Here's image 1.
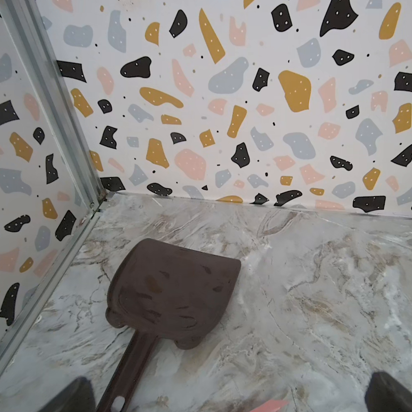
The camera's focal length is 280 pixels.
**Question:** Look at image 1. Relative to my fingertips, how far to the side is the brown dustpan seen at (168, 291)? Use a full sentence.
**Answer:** With respect to the gripper tips, the lateral displacement of the brown dustpan seen at (168, 291) is 7.8 cm left.

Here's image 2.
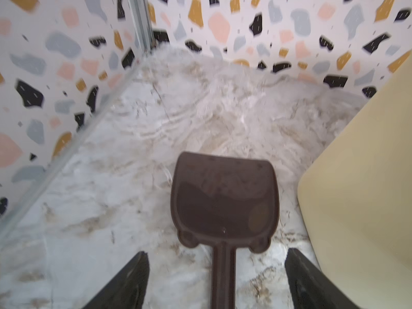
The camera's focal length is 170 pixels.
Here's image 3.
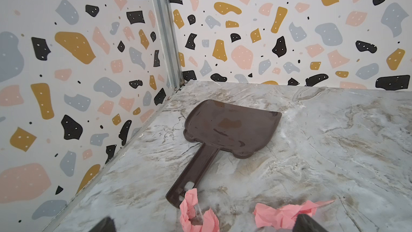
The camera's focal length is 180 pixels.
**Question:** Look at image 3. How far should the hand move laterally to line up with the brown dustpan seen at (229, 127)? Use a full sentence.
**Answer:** Centering the tool tip on the brown dustpan seen at (229, 127) calls for a sideways translation of 4.9 cm right.

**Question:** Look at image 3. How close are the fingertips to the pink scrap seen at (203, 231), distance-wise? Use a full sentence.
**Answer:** The Euclidean distance from the gripper fingertips to the pink scrap seen at (203, 231) is 10.9 cm.

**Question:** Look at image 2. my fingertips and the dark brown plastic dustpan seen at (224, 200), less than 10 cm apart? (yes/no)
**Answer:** no

